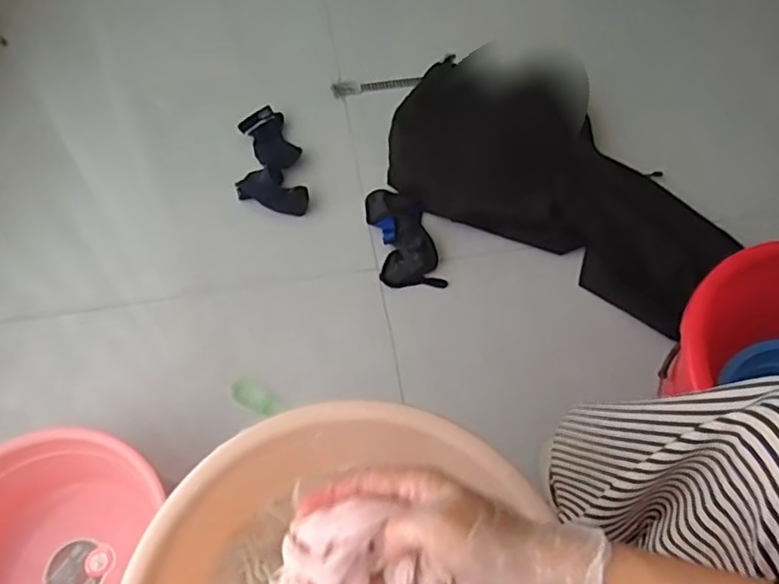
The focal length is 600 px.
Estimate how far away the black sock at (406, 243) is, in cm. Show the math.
Edges: (383, 189), (415, 285)
Actual size ≈ 16.9 cm
Size in the image = sqrt((415 - 383)^2 + (285 - 189)^2) = 101 px
Depth = focal length * actual size / size in the image = 600 * 16.9 / 101 = 100.4 cm
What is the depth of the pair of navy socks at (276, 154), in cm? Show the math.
Edges: (269, 105), (269, 209)
Actual size ≈ 19.1 cm
Size in the image = 209 - 105 = 104 px
Depth = focal length * actual size / size in the image = 600 * 19.1 / 104 = 110.2 cm
